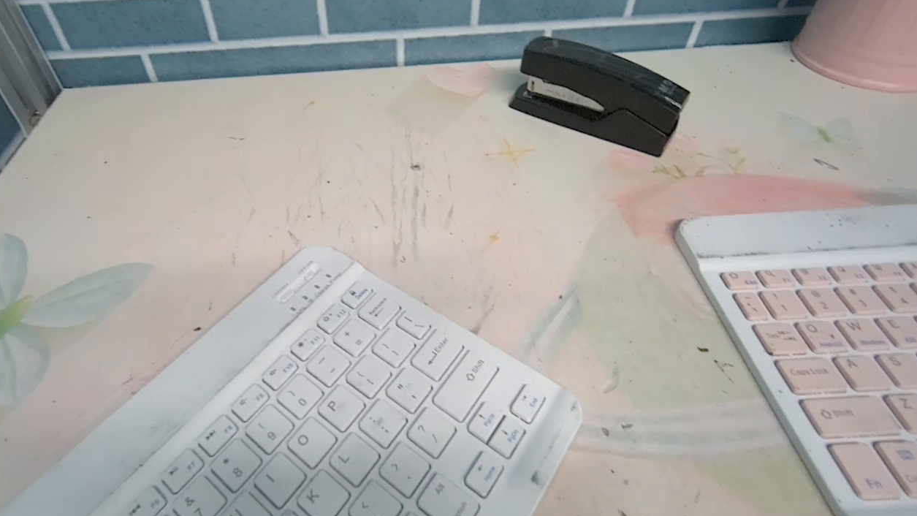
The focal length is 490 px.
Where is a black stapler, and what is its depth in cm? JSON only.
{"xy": [589, 90], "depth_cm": 30.3}
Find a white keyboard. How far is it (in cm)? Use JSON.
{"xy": [915, 321], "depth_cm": 20.9}
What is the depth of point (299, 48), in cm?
37.8
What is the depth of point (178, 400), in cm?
20.5
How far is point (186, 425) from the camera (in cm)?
19.7
